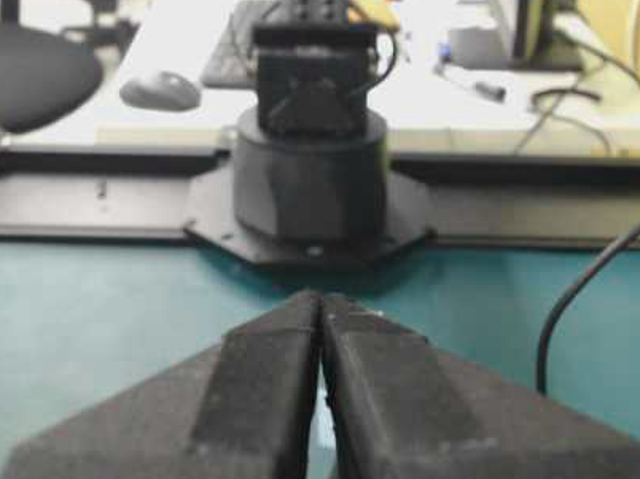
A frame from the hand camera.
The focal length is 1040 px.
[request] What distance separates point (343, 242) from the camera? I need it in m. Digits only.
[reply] 0.79
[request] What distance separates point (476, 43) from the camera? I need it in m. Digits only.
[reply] 1.50
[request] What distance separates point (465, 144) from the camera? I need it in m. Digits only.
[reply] 1.22
